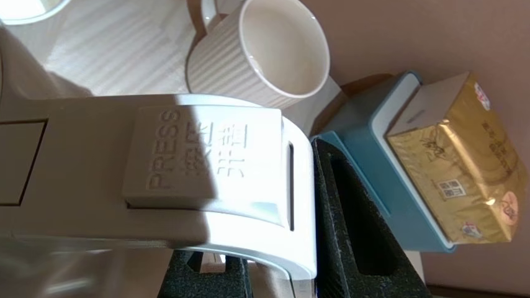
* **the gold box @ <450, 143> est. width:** 9.9cm
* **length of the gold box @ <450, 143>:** 16.9cm
